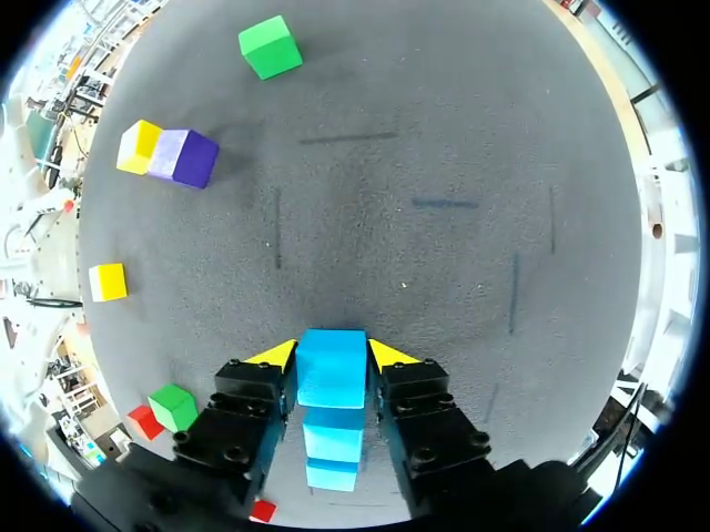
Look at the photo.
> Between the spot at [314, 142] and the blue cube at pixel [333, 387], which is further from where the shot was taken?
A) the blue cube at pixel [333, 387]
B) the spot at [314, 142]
B
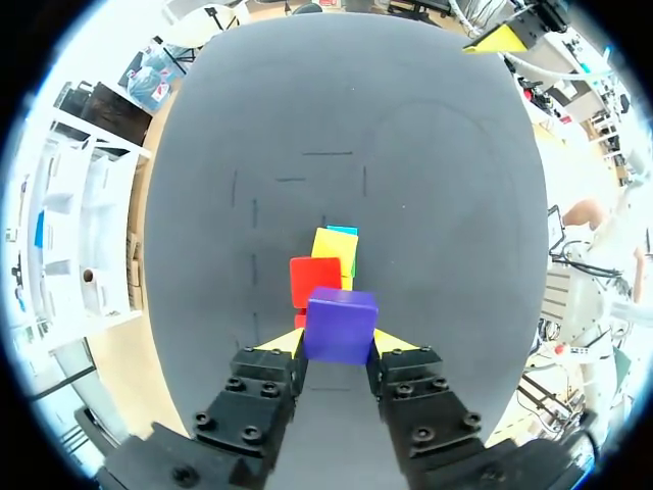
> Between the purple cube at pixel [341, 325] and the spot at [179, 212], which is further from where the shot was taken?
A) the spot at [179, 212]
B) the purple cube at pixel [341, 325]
A
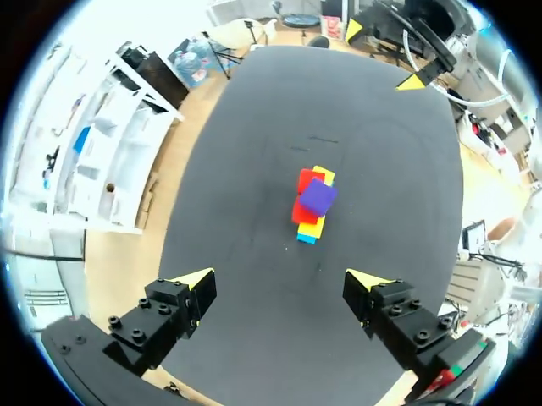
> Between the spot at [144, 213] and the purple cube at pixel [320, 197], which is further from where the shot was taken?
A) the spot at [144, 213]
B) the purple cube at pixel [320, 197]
A
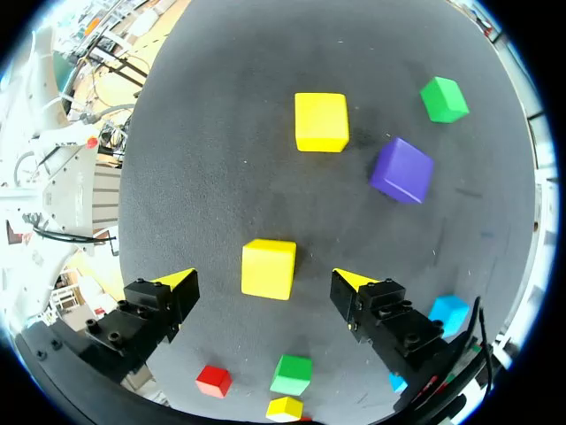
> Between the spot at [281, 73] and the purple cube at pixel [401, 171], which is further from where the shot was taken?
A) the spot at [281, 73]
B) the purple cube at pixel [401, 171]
A
